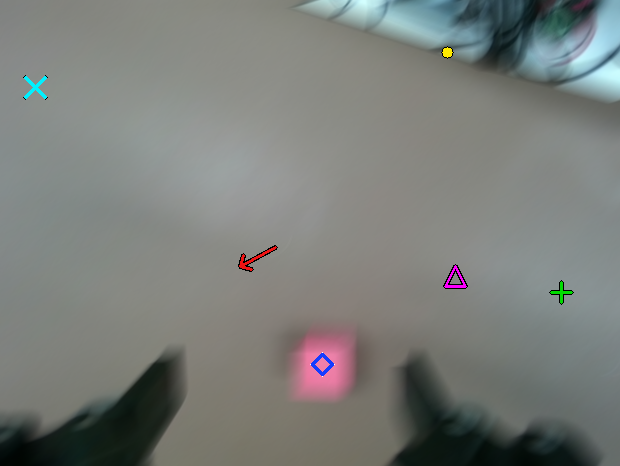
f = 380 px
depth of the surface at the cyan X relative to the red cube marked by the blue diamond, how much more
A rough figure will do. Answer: 4 inches
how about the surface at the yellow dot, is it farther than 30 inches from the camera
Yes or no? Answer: no
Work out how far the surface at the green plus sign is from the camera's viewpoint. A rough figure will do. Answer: 18 inches
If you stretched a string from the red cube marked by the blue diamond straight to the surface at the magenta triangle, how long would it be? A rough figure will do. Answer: 8 inches
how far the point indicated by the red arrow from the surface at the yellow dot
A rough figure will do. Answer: 15 inches
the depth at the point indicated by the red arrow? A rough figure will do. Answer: 20 inches
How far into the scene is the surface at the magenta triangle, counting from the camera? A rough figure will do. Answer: 19 inches
